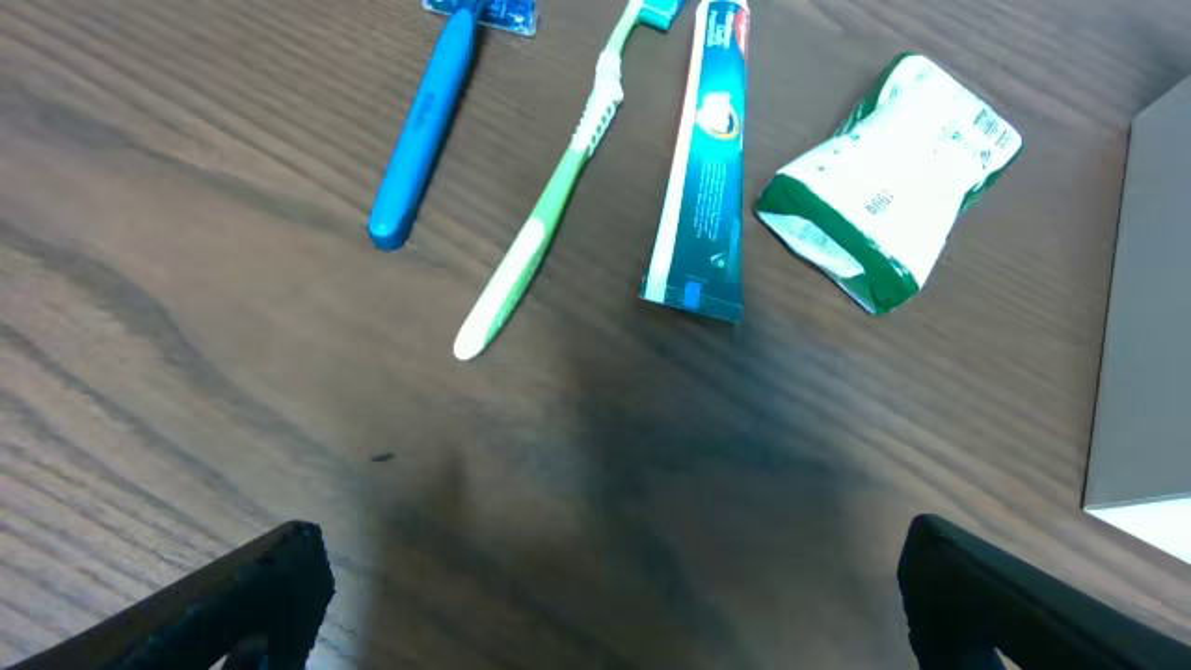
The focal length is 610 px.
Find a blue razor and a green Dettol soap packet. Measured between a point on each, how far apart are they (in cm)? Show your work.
Blue razor: pixel (423, 142), depth ≈ 19.4 cm
Green Dettol soap packet: pixel (862, 203), depth ≈ 18.3 cm
Gap in the image plane ≈ 13.8 cm
Depth gap = 19.4 - 18.3 = 1.1 cm
Distance = √(gap in the image plane² + depth gap²) = √(13.8² + 1.1²) = 13.8 cm
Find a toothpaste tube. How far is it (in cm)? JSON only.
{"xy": [693, 278], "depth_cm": 19.1}
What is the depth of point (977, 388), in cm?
19.9
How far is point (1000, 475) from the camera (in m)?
0.188
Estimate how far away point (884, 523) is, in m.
0.178
